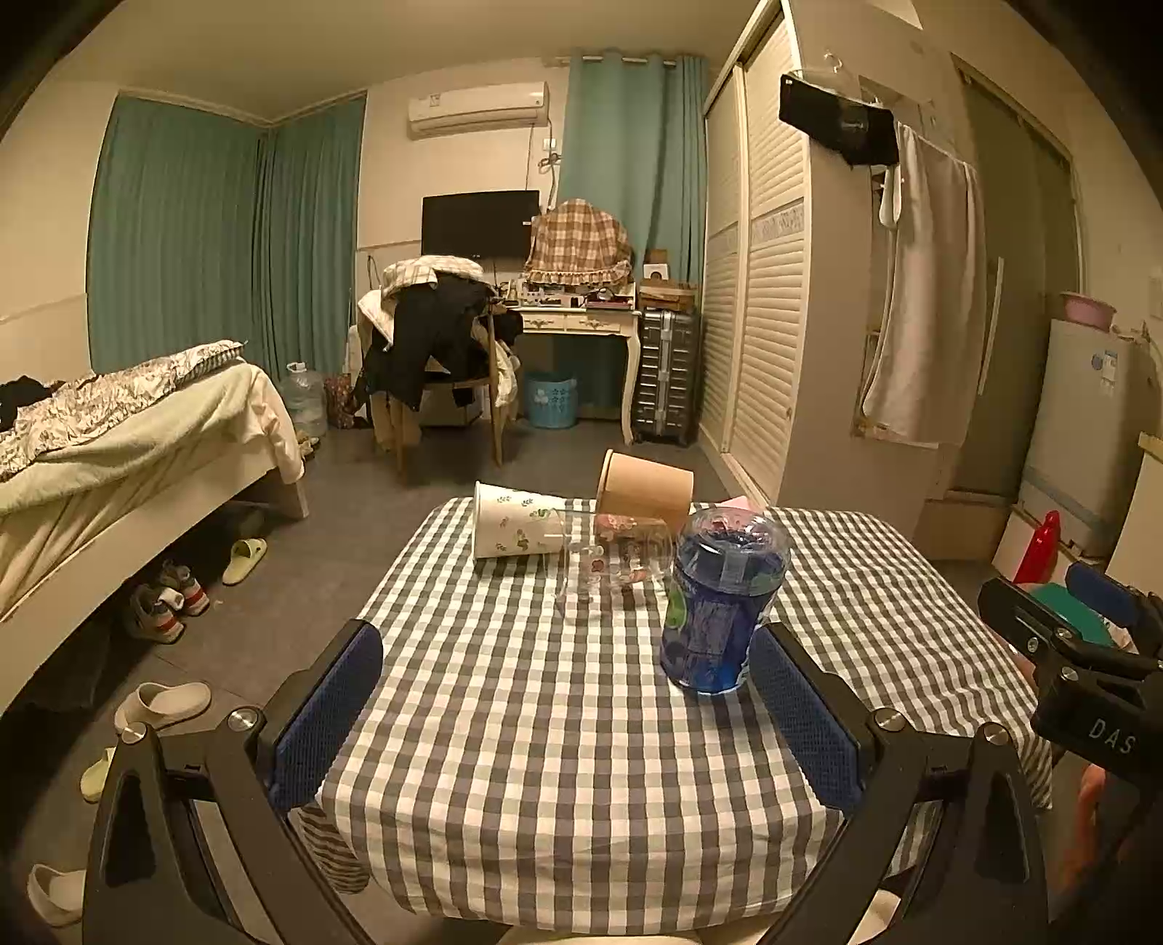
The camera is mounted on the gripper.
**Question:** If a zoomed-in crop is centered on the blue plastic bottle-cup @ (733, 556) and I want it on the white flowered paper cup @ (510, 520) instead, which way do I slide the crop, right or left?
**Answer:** left

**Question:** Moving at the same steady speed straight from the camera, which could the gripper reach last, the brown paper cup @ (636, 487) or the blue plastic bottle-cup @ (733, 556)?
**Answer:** the brown paper cup

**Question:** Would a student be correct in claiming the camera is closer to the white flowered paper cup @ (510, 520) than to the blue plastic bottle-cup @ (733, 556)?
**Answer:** no

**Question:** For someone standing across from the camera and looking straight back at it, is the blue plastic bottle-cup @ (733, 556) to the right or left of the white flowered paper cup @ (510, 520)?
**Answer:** left

